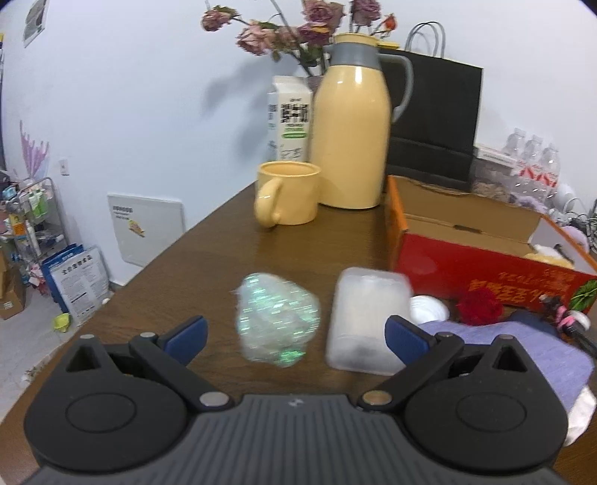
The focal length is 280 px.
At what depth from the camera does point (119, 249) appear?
43.81 inches

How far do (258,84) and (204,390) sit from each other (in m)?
0.766

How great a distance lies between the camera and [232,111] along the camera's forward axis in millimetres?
708

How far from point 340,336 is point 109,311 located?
0.224 meters

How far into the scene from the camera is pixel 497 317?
20.7 cm

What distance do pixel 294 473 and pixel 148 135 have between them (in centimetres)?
102.4

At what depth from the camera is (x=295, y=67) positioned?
0.609m

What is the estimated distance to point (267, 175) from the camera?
0.379m

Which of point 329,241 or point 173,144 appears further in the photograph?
point 173,144

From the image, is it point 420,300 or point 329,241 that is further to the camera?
point 329,241

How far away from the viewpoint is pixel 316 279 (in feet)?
0.988

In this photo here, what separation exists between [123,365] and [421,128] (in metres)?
0.618

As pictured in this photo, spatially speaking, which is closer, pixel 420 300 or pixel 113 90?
pixel 420 300

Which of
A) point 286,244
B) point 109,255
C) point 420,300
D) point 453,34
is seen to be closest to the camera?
point 420,300

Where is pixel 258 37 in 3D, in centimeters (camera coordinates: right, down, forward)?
(-6.9, -38.5, 39.6)

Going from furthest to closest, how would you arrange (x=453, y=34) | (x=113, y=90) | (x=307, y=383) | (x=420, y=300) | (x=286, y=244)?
1. (x=113, y=90)
2. (x=453, y=34)
3. (x=286, y=244)
4. (x=420, y=300)
5. (x=307, y=383)

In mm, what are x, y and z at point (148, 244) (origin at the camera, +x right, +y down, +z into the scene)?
(-609, -17, 1031)

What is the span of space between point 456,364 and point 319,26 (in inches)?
21.02

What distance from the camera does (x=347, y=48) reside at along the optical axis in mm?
371

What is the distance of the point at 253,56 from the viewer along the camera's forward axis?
2.020ft

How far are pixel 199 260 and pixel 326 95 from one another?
0.326 m

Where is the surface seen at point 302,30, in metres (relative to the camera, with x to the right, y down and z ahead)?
(0.011, -0.400, 0.393)

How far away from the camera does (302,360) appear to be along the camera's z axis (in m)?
0.206
